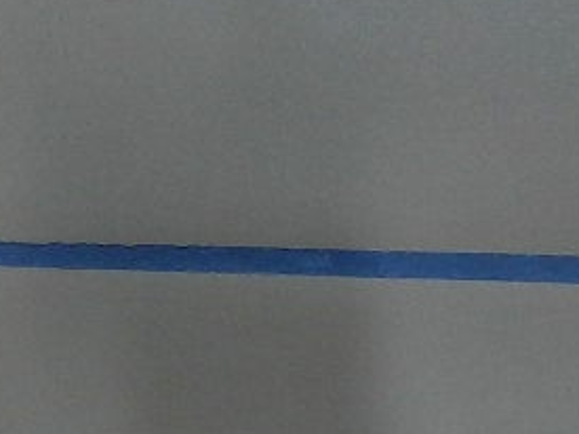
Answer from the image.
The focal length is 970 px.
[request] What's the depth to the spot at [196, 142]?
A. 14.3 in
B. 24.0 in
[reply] A
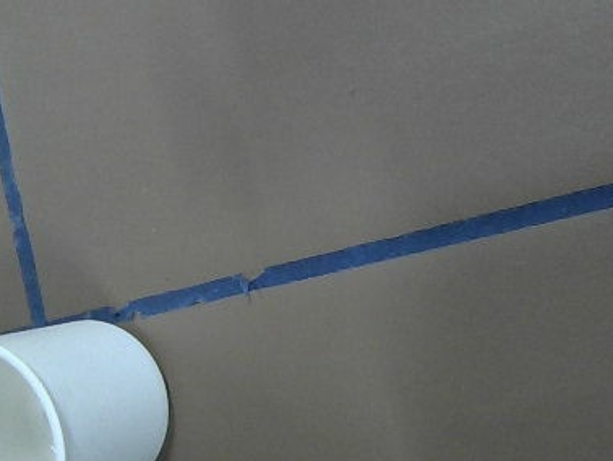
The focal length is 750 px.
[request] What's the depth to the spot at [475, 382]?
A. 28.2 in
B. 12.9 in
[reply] B
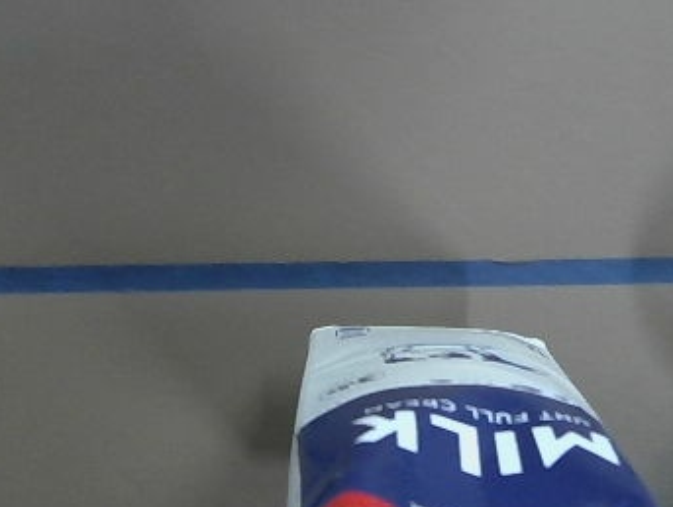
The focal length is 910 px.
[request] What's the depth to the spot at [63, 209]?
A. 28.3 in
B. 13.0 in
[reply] B
